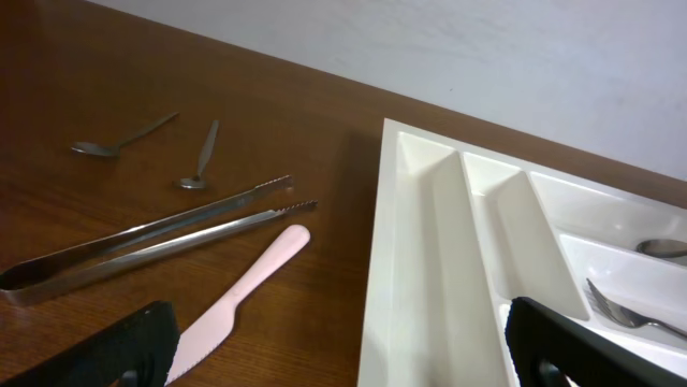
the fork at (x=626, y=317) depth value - 33.0 centimeters
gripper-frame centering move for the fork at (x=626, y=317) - right: 27.0 centimeters, then down: 17.9 centimeters
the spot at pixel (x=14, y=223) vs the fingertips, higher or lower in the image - higher
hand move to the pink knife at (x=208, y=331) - left: 8.7 centimeters, then down: 10.6 centimeters, then forward: 9.1 centimeters
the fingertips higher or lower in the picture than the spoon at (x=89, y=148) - lower
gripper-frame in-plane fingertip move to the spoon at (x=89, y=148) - left: 23.7 centimeters, then down: 3.1 centimeters
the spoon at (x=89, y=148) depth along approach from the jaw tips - 23.5 centimeters
